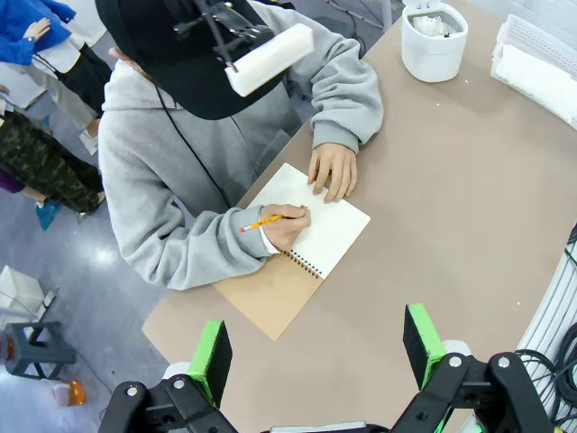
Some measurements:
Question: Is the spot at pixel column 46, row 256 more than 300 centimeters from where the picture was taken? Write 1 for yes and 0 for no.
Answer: 0

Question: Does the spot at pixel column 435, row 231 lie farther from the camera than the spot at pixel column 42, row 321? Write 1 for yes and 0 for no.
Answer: 0

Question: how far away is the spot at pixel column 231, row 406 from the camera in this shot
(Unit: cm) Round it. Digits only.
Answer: 53

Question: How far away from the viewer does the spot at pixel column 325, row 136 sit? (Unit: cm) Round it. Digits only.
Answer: 58

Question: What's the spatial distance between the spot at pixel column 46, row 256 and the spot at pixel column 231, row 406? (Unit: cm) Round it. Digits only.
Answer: 210

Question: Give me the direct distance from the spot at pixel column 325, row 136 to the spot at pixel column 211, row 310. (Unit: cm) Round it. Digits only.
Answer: 39

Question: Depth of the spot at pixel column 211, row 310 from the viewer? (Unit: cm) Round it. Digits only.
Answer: 60

